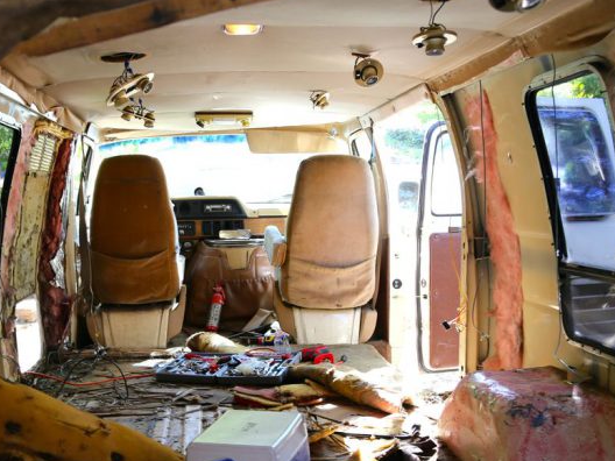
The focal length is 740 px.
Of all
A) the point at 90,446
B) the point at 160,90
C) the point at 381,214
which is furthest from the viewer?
the point at 381,214

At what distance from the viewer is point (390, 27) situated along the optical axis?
4090 mm

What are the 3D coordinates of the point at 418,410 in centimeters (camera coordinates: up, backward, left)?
(-126, -517, -77)

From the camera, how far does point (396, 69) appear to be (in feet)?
17.7

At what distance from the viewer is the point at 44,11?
70.7 inches

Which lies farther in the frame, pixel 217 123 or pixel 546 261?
pixel 217 123

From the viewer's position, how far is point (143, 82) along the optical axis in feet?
16.4

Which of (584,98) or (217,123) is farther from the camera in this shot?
(217,123)

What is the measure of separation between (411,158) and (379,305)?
1.51m

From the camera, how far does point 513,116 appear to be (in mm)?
4735

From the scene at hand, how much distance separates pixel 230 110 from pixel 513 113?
3.34 m

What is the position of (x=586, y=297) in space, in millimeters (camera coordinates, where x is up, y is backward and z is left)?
(-380, -4254, -1534)

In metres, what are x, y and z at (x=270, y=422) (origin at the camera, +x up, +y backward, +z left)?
(-0.92, -3.47, 0.18)

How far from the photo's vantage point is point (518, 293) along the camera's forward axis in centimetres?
499

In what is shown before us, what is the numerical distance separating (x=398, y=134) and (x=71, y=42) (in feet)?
18.9

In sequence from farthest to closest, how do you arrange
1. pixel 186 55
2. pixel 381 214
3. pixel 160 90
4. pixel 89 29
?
pixel 381 214
pixel 160 90
pixel 186 55
pixel 89 29

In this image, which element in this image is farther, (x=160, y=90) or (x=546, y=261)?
(x=160, y=90)

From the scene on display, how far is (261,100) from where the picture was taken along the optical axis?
6784 mm

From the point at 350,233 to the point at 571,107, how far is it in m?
3.03

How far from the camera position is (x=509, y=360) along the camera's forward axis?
5.11 metres

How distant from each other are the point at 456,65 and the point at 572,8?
145 cm

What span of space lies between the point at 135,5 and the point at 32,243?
500 centimetres

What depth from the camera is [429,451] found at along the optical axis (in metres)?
4.37
